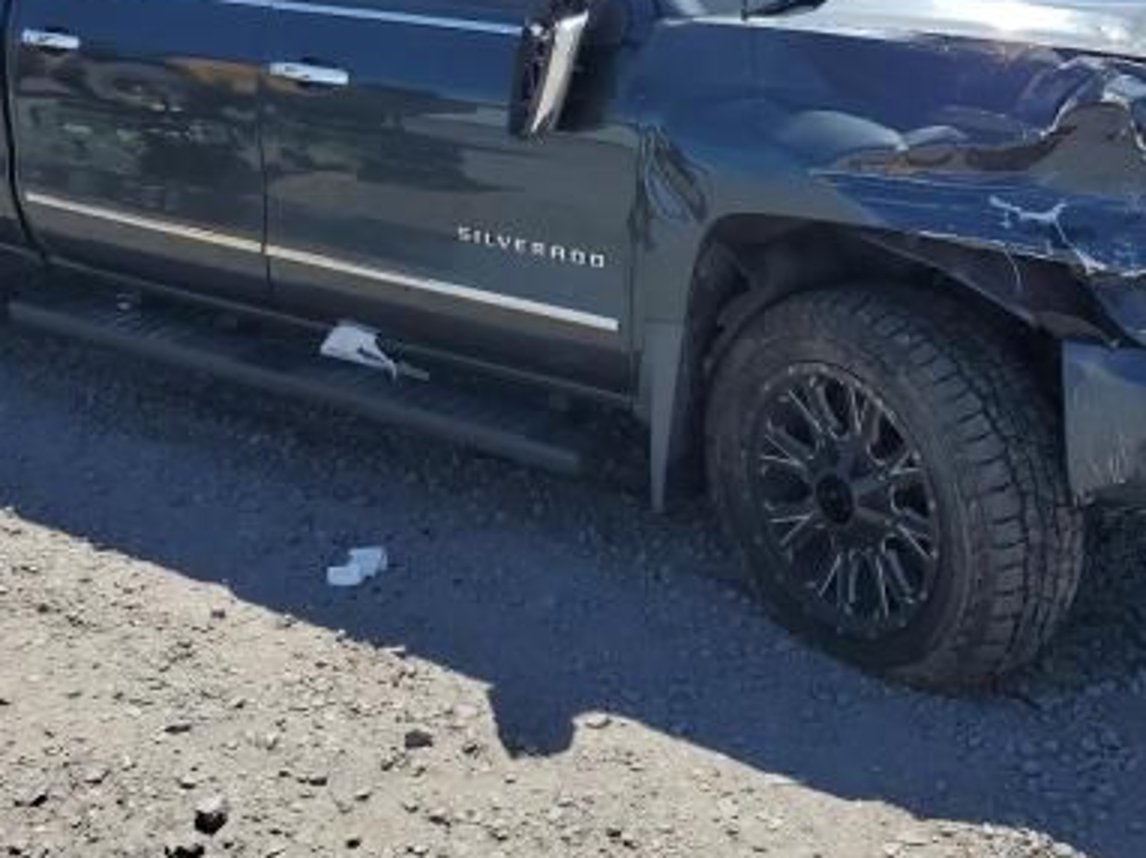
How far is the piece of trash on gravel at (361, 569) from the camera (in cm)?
415.6
